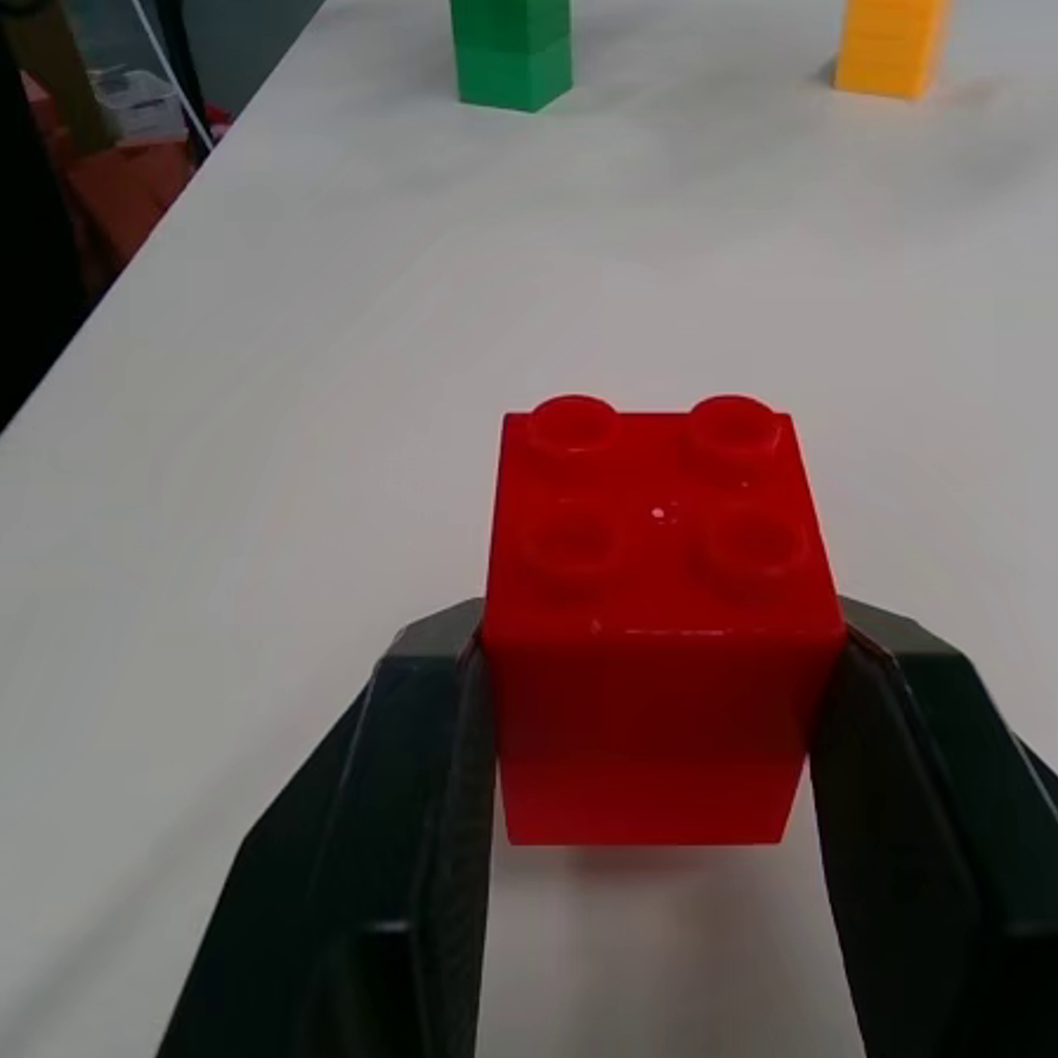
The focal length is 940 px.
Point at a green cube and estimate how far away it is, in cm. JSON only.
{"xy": [511, 38], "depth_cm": 29.2}
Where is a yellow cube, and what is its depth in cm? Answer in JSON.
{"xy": [891, 43], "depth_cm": 29.9}
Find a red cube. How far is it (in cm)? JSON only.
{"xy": [662, 619], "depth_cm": 8.0}
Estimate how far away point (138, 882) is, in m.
0.112
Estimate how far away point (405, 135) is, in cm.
28.3
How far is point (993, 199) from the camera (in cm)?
24.4
